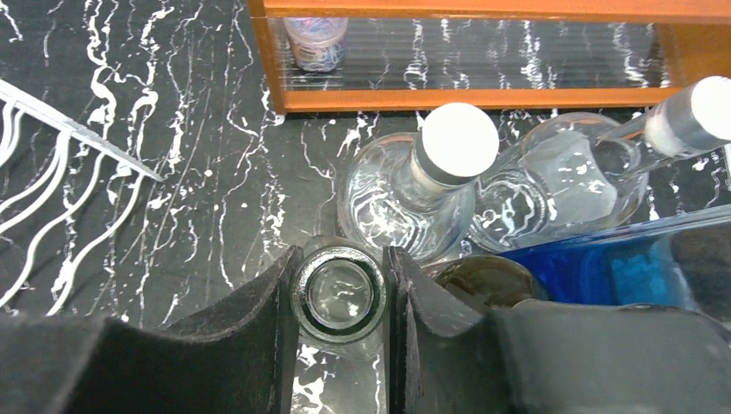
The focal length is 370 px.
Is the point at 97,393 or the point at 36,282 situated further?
the point at 36,282

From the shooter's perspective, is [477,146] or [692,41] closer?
[477,146]

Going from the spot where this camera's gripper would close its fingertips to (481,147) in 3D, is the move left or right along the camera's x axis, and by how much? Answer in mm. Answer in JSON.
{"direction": "right", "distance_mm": 55}

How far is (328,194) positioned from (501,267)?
0.755 feet

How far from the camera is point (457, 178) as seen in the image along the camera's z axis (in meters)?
0.15

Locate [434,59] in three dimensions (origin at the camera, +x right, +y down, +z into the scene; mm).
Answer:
(79, -174, 429)

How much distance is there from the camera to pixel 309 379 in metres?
0.34

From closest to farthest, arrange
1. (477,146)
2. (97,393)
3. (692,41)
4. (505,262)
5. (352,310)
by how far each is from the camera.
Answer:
(97,393) < (352,310) < (477,146) < (505,262) < (692,41)

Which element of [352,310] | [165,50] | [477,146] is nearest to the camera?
[352,310]

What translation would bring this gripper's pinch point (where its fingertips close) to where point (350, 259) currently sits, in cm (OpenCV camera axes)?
(0.3, -0.1, -2.4)

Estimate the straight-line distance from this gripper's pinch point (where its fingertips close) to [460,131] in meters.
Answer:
0.07

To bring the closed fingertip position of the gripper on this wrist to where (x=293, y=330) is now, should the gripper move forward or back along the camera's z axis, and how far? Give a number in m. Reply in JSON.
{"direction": "back", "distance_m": 0.034}

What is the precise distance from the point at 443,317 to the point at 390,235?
15.8cm

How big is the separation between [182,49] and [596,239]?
419 millimetres

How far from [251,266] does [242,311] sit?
29.0 centimetres

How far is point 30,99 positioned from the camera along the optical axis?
21.7 centimetres

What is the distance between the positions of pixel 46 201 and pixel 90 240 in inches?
2.20

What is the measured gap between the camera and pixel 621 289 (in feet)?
0.56

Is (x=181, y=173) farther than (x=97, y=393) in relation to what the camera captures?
Yes

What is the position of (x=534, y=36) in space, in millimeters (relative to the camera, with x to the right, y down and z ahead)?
(205, -213, 453)

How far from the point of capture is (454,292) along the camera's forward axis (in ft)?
0.59

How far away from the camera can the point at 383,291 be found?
0.12m

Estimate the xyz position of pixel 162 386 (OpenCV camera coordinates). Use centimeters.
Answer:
(-2.5, 2.1, 4.5)

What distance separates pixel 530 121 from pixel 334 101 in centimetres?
22.5

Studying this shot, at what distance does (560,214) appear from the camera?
27.4 centimetres

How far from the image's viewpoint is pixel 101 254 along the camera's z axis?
1.125 ft

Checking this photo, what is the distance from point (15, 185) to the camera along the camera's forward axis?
34.6cm
